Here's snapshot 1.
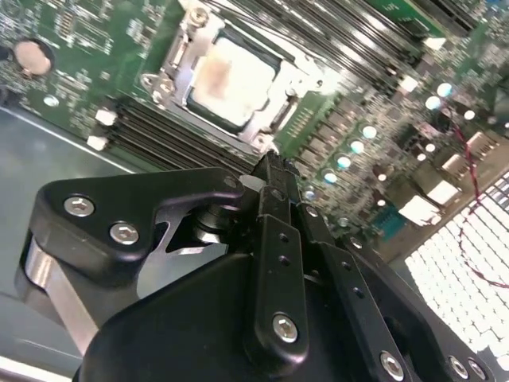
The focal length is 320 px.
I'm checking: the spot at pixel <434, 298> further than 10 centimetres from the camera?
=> yes
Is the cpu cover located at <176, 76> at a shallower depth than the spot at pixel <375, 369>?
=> no
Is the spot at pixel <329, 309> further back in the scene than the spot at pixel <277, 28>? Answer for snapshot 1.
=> no
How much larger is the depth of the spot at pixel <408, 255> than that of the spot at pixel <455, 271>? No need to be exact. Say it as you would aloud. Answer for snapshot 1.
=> four centimetres
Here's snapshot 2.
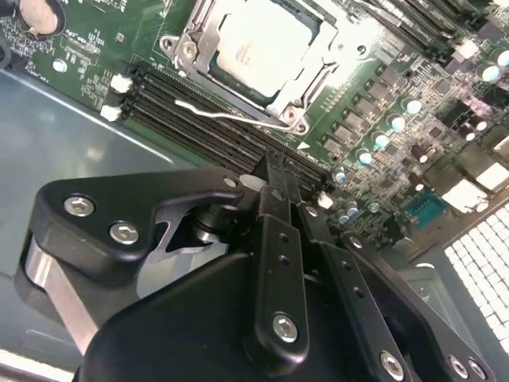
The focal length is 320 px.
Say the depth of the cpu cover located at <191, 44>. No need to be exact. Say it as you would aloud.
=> seventeen centimetres
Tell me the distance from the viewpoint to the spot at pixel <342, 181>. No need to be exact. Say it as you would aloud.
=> twenty-two centimetres
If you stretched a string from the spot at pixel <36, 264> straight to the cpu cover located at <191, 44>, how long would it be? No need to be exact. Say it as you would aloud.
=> fourteen centimetres
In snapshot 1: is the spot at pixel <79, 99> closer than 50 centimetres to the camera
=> yes
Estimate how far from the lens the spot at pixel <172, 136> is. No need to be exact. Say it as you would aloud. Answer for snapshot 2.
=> twenty-one centimetres
